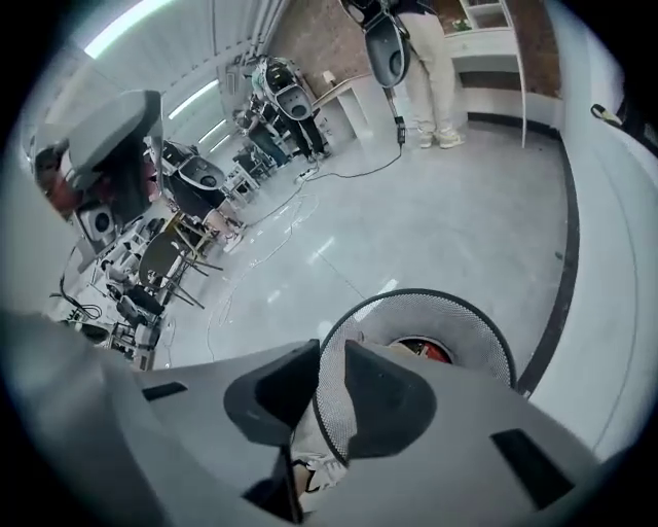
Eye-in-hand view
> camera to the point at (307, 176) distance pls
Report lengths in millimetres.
1593 mm
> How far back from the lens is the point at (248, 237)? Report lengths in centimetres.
143.8 cm
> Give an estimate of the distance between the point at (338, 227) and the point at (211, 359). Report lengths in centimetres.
106.4 cm
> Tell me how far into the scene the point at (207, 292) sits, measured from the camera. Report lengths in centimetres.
122.6 cm
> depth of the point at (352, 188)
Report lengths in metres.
0.971 m
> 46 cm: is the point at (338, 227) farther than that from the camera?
yes
